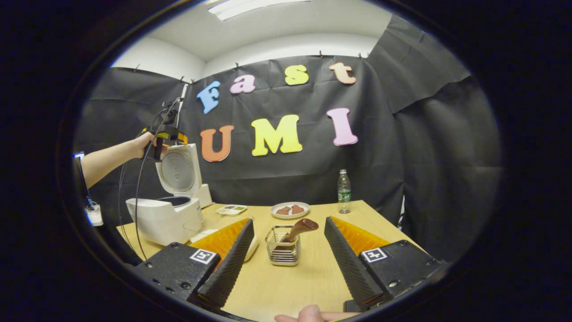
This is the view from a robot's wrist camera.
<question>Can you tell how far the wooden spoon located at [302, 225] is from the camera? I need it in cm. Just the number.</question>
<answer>24.7</answer>
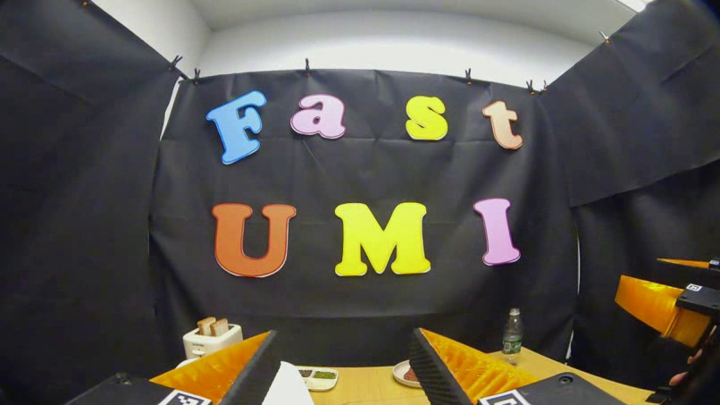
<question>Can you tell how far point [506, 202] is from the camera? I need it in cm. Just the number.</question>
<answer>101.9</answer>
